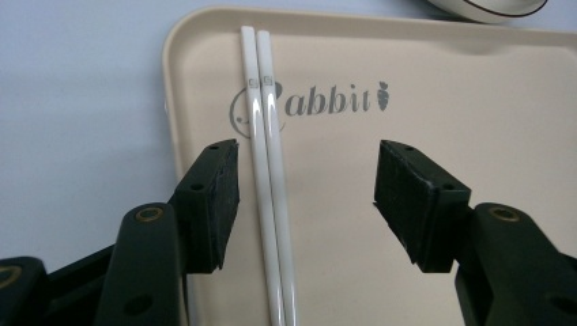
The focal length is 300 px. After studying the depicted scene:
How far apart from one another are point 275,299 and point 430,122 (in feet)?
0.47

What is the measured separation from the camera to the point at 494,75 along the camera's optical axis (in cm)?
22.6

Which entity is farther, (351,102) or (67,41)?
(351,102)

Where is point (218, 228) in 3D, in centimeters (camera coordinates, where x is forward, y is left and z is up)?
(7.9, 1.9, -1.8)

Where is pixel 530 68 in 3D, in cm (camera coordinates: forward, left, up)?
(24.6, -20.3, 8.0)

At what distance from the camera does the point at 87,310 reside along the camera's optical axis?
0.203ft

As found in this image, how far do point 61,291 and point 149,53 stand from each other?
11.6 cm

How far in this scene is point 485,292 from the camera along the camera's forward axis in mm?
66

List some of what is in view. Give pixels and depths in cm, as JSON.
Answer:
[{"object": "chopsticks", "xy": [264, 136], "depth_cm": 14.7}]

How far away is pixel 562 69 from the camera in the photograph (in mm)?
264

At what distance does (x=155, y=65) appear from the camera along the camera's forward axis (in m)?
0.14

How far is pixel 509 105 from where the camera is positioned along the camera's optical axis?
0.737 ft

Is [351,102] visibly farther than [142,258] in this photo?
Yes

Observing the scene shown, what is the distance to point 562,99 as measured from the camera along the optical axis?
9.94 inches

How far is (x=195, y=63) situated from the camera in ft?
0.48

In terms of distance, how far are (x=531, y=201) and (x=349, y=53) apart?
16.7cm

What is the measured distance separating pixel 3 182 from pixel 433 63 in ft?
0.79

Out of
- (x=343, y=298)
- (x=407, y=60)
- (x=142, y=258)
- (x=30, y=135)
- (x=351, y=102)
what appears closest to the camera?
(x=142, y=258)
